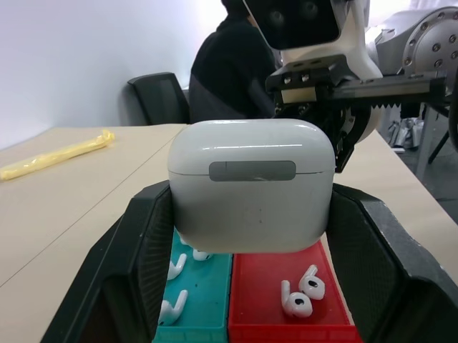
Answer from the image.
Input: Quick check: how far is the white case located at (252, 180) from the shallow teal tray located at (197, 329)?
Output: ~0.136 m
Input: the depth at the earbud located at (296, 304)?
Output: ~0.204 m
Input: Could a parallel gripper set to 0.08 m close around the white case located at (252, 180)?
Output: Yes
